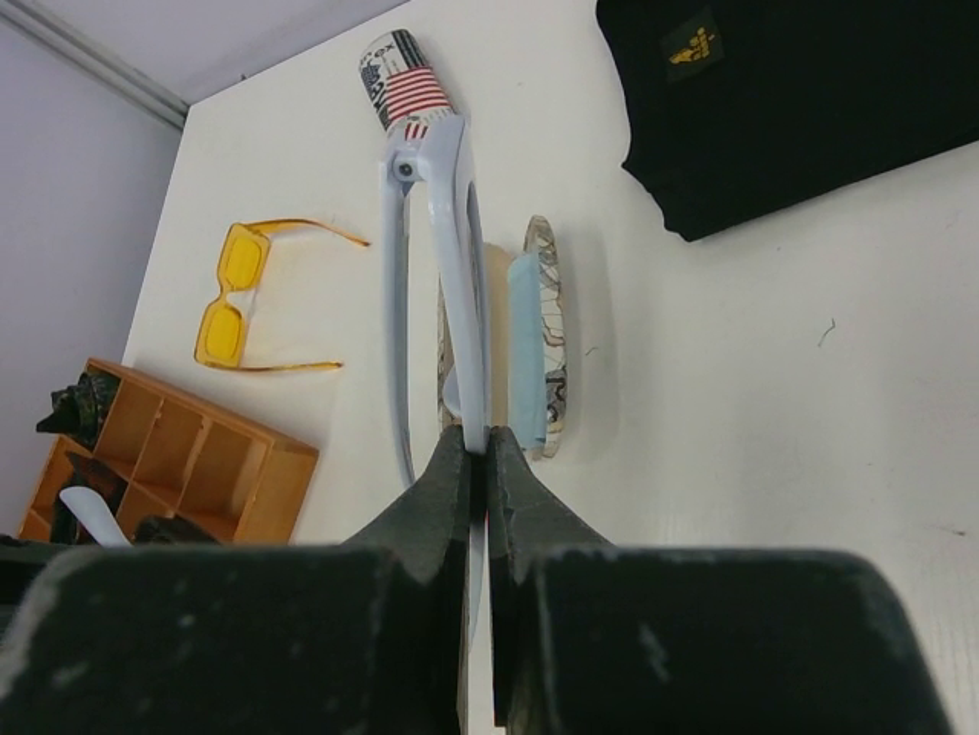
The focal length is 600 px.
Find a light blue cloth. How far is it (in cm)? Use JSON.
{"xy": [528, 391], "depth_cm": 38.4}
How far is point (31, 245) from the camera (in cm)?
68.4
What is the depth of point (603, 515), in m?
0.357
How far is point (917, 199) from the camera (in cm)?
31.4
